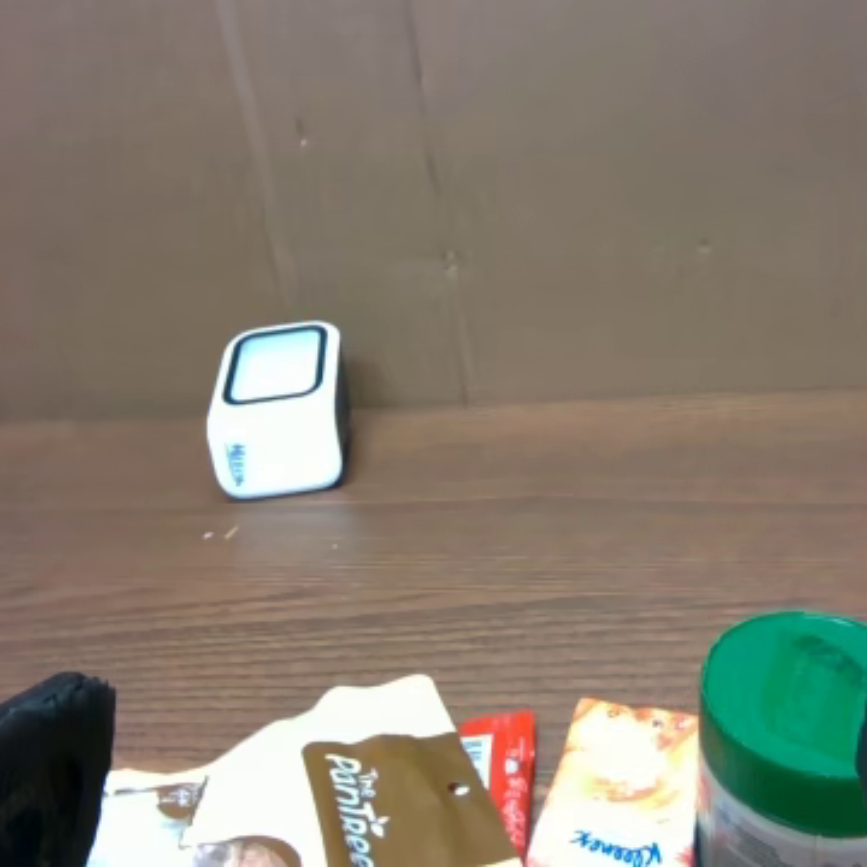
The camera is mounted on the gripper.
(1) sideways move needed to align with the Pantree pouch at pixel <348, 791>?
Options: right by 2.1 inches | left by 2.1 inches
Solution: left by 2.1 inches
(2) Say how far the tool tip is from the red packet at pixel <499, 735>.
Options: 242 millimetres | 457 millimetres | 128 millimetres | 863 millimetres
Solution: 242 millimetres
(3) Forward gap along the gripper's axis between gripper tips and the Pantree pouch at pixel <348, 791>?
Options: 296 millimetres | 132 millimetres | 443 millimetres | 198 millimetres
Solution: 132 millimetres
